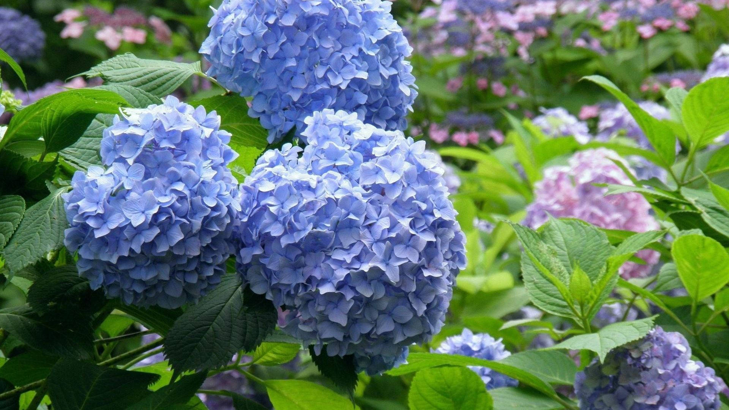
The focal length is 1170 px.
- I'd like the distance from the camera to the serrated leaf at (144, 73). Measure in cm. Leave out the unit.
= 88.1
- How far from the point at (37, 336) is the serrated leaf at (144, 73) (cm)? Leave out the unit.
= 21.2
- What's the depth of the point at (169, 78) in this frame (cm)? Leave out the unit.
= 88.4
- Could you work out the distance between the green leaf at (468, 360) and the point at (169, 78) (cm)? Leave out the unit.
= 31.9
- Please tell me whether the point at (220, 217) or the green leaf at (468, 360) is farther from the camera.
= green leaf at (468, 360)
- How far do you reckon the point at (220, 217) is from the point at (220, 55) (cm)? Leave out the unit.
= 15.7
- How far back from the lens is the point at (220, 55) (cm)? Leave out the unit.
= 85.7
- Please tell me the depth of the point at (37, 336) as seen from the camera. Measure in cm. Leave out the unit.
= 81.0
